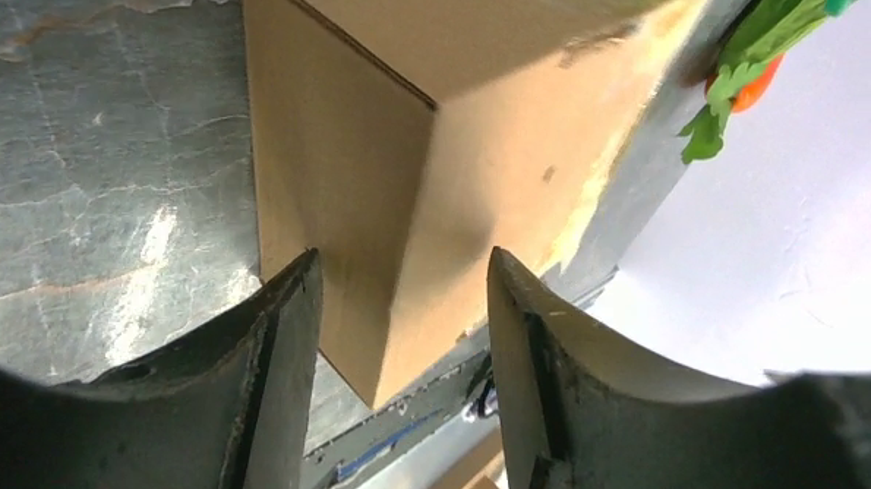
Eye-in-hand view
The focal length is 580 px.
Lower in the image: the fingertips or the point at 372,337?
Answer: The point at 372,337
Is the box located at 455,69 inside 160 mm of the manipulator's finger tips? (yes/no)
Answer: Yes
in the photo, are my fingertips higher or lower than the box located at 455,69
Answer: Lower
